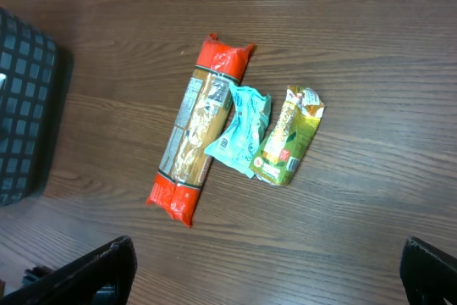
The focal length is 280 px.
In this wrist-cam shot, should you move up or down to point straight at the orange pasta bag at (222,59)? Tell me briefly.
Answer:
Up.
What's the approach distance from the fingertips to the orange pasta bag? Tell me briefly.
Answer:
14.8 inches ahead.
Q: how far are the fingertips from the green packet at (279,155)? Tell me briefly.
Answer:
About 10.8 inches straight-line.
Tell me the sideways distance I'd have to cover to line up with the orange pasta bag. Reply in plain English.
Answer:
Roughly 2.8 inches to the left for the orange pasta bag.
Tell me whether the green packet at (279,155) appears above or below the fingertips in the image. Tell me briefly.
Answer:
In the image, the green packet at (279,155) is above the fingertips.
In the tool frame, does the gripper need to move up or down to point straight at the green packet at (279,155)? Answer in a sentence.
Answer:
To aim directly at the green packet at (279,155), the end effector must shift, in its own frame, down.
